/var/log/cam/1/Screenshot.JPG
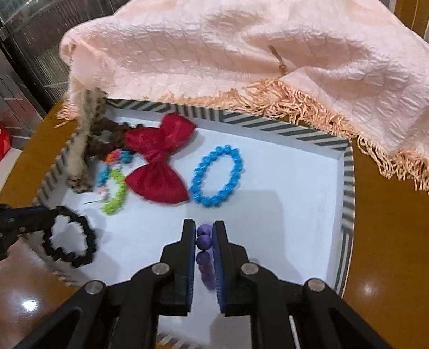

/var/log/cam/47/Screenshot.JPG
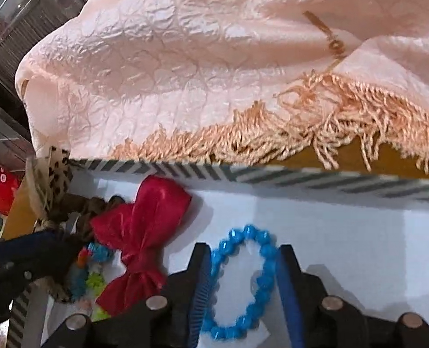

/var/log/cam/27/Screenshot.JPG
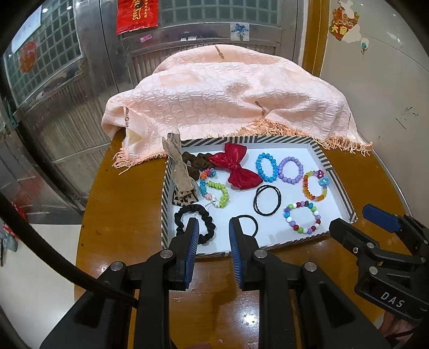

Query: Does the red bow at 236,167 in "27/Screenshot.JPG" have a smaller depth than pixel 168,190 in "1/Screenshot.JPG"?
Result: No
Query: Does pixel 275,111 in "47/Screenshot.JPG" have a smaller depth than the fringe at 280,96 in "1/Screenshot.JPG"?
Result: Yes
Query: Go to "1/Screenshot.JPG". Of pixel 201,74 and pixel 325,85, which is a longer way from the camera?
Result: pixel 201,74
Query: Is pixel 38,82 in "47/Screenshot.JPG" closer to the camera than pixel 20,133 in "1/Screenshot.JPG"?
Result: Yes
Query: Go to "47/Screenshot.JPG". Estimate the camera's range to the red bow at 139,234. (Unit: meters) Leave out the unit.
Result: 0.180
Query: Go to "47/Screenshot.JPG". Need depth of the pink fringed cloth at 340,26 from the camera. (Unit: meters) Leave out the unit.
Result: 0.174
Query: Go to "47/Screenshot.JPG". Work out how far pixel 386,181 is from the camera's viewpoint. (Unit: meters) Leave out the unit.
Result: 0.116
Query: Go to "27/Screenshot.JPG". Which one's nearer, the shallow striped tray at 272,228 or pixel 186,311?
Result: pixel 186,311
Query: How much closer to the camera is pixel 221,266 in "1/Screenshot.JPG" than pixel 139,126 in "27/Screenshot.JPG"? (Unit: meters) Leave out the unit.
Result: 0.253
